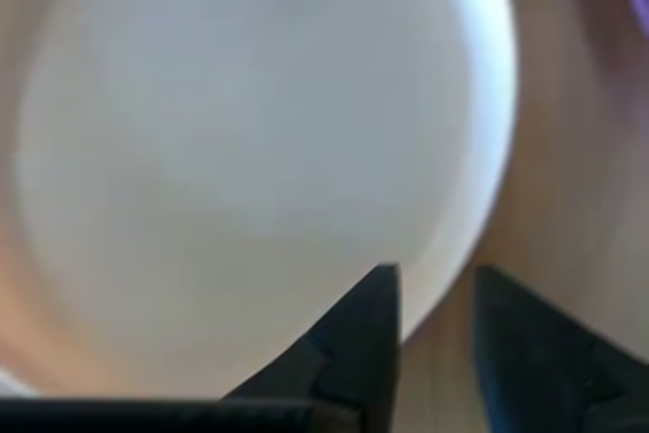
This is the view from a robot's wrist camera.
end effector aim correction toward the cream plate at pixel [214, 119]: 6.5 centimeters to the left / 1.7 centimeters up
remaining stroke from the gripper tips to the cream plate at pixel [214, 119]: 7.5 centimeters
